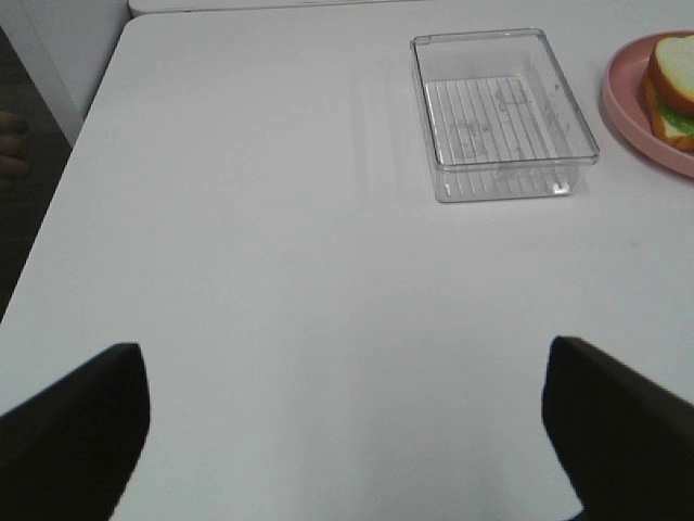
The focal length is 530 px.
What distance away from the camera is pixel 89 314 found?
41.0 cm

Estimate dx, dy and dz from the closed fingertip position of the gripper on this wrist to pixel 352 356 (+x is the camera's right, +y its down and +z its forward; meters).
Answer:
(0.006, 0.053, 0.259)

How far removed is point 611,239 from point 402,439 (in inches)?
9.43

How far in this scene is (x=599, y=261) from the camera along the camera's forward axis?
16.77 inches

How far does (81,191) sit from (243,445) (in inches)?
11.30

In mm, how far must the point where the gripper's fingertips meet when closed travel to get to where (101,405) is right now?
50

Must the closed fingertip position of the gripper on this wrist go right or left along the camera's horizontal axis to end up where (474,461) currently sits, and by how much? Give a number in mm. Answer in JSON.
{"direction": "right", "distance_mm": 80}

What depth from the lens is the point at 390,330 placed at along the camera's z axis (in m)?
0.39

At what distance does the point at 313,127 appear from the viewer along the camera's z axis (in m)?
0.54

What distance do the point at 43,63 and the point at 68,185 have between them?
0.12 metres

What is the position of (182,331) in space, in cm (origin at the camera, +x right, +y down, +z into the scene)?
(-12.0, 7.0, 39.8)

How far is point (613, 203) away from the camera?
1.519 ft

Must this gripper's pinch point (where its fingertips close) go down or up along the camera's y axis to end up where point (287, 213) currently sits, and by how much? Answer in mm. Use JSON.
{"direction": "up", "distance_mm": 52}

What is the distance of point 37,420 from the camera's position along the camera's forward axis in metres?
0.09

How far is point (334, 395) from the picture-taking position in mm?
363

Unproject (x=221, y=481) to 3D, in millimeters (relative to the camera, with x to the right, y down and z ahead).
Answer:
(-76, 150, 332)

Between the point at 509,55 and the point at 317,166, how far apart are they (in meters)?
0.24

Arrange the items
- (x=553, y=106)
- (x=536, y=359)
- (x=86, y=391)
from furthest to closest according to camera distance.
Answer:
(x=553, y=106)
(x=536, y=359)
(x=86, y=391)

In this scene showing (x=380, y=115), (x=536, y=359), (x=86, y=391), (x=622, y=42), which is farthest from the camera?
(x=622, y=42)

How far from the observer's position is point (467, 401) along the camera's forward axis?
35.8 centimetres

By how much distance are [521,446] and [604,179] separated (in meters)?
0.26

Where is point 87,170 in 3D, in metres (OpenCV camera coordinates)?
(-0.242, -0.062, 0.507)

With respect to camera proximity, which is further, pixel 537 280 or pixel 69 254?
pixel 69 254

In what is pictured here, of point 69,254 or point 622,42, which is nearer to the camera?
point 69,254

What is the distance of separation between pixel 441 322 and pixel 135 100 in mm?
401

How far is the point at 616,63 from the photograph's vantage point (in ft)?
1.81

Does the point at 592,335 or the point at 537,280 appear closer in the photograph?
the point at 592,335
